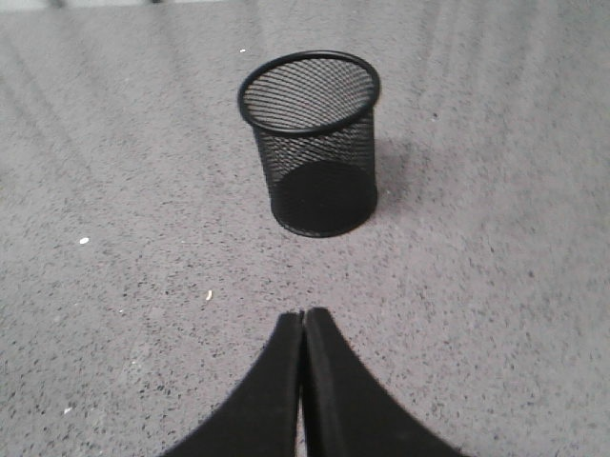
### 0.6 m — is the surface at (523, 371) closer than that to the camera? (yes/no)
Yes.

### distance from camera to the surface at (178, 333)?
29 cm.

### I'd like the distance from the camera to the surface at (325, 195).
31 cm.

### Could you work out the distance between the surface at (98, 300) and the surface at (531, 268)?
28 cm.

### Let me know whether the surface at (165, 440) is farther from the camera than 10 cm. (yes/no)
Yes.

